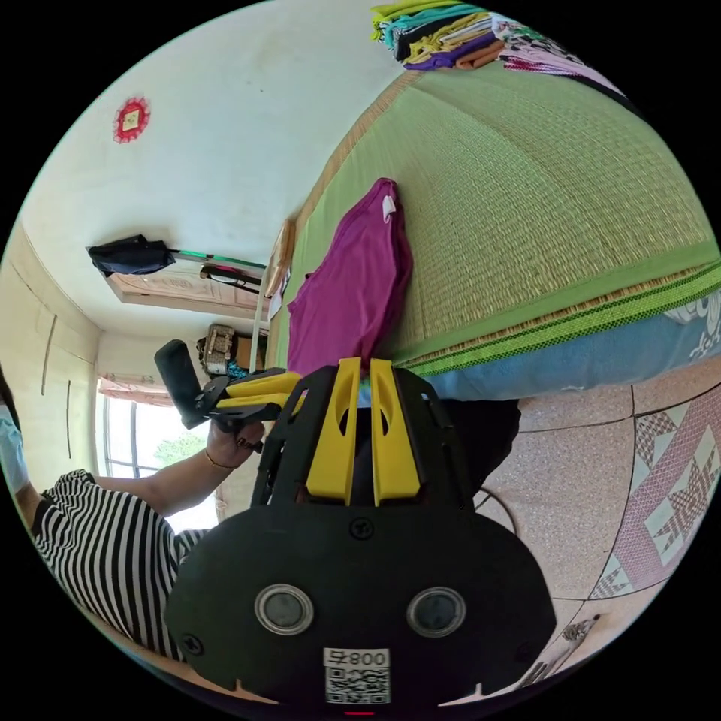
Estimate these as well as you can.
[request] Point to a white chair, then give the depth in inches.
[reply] not found
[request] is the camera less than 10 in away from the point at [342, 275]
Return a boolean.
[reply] false
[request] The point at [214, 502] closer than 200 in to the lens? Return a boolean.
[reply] true
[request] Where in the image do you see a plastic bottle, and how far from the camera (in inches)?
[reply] not in view
